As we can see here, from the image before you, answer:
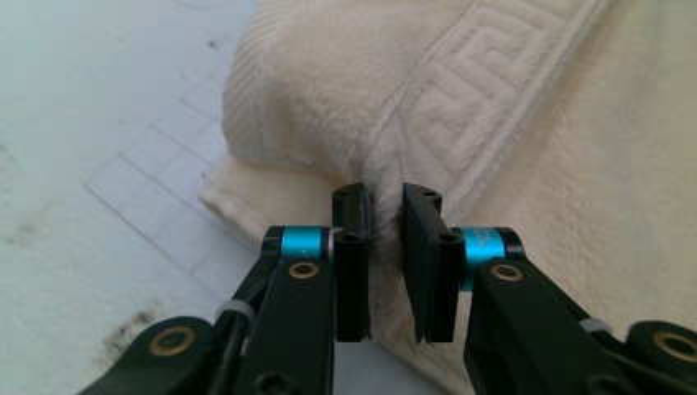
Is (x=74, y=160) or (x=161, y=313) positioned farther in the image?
(x=74, y=160)

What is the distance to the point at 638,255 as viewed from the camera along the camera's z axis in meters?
0.126

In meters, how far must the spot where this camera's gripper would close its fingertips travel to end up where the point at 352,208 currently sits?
0.025

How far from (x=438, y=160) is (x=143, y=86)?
0.156 m

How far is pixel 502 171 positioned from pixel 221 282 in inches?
4.52

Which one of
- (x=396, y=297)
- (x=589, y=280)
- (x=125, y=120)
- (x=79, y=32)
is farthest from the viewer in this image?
(x=79, y=32)

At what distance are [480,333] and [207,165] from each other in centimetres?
13.0

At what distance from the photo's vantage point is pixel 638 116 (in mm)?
159

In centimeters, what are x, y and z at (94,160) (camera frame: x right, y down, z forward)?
(-11.6, -1.6, 16.2)

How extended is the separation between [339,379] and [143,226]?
3.83 inches

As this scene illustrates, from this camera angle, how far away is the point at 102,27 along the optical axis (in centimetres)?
21.2

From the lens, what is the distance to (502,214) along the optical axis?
0.127m

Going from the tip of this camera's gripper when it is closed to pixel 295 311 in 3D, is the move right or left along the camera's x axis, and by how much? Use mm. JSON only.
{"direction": "left", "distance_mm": 19}

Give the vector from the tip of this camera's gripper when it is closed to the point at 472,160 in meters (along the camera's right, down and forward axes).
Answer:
(0.034, -0.020, 0.015)

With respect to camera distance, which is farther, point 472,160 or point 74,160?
point 74,160

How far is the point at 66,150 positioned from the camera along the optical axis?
16.6 cm

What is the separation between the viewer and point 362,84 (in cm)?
11.7

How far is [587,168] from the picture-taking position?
146 mm

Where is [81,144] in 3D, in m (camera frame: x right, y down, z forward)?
(-0.126, -0.025, 0.167)

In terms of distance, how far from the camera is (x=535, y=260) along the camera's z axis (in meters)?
0.128

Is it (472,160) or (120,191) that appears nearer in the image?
(472,160)

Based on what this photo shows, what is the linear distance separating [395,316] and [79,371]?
0.106 meters

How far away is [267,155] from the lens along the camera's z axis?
0.456ft

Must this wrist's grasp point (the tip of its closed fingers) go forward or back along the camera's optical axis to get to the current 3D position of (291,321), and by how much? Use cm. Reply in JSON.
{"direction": "back", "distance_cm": 5.6}

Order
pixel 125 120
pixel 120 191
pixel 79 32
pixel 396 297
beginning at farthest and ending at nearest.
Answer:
pixel 79 32, pixel 125 120, pixel 120 191, pixel 396 297

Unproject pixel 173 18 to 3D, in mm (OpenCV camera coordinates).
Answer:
(-105, -107, 213)

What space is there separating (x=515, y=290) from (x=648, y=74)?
0.175 meters
